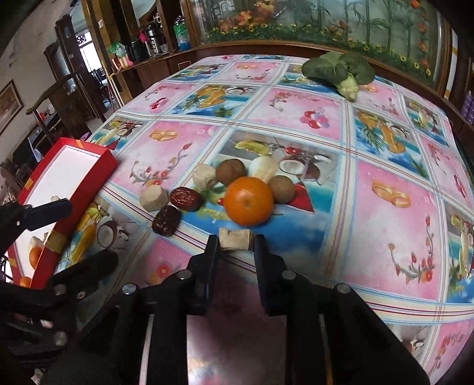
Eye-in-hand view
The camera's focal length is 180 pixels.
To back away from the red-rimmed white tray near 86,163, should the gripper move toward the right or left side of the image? right
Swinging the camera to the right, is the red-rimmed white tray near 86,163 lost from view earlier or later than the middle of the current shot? earlier
